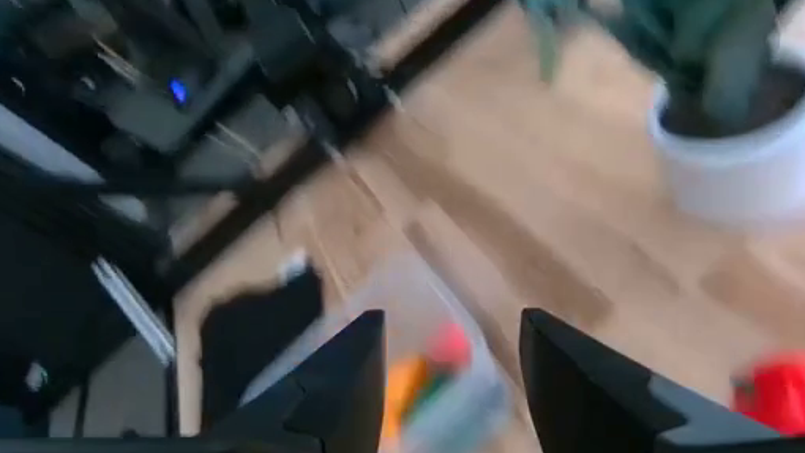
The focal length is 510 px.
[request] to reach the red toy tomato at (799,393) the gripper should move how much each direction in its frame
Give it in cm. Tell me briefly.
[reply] It needs 16.0 cm right, 8.4 cm down and 9.0 cm forward.
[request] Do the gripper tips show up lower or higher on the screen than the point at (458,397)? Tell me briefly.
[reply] In the photo, the gripper tips appear higher than the point at (458,397).
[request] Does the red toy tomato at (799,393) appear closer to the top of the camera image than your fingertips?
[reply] No.
